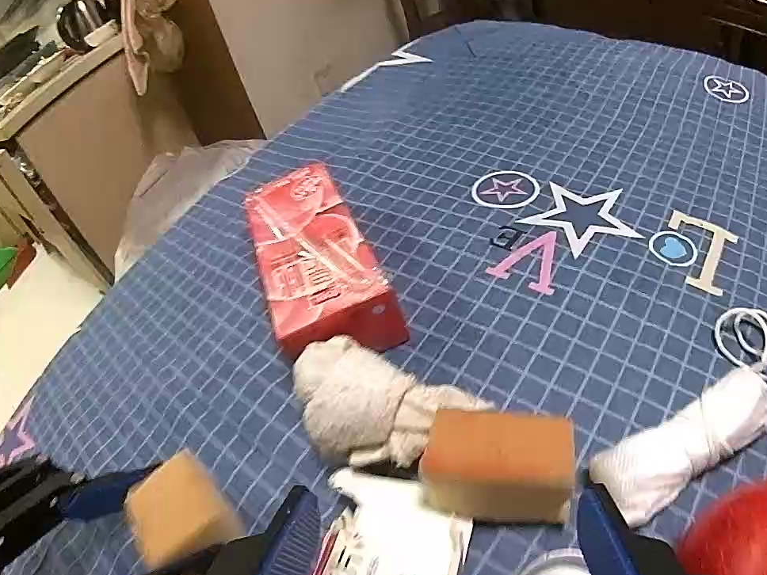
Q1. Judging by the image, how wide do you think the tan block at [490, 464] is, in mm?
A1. 51 mm

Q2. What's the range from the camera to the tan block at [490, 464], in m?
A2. 0.156 m

